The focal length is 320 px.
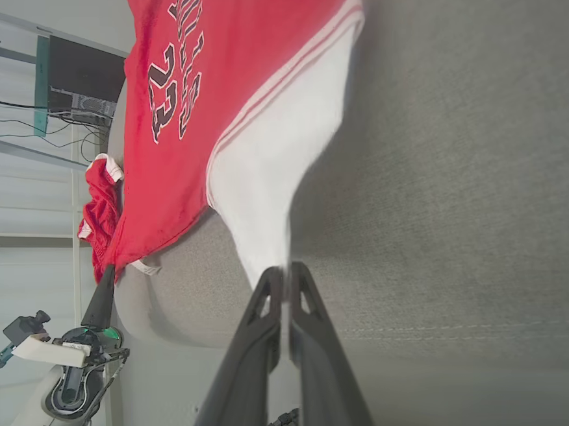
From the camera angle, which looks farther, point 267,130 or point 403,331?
point 267,130

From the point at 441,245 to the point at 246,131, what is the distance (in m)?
0.118

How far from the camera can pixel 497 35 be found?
108 millimetres

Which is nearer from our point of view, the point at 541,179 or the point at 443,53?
the point at 541,179

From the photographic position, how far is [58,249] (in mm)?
1824

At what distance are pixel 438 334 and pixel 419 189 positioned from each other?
5.8 centimetres

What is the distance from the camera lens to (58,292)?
1.835 metres

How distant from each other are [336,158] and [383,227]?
4.1 cm

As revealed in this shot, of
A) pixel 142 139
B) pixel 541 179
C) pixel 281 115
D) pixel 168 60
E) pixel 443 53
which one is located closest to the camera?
pixel 541 179

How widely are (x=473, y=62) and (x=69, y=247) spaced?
220.7cm

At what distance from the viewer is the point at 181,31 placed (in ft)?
0.930

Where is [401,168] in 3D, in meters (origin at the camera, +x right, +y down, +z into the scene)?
(0.049, -0.018, 0.134)

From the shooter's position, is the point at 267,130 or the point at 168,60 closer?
the point at 267,130

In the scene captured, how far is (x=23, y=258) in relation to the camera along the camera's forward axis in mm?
1734

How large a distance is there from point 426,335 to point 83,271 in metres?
2.198

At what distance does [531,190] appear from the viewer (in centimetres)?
10.1

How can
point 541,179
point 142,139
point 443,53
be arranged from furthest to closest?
1. point 142,139
2. point 443,53
3. point 541,179

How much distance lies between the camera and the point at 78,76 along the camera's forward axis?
1.166 m

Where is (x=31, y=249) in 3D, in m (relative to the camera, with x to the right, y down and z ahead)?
(-1.419, 0.208, 1.753)

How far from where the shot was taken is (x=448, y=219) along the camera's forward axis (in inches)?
4.76

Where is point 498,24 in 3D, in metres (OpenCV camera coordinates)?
(0.072, -0.064, 0.108)

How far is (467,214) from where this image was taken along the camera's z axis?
4.56 inches

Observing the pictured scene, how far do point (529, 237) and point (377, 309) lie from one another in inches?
2.67
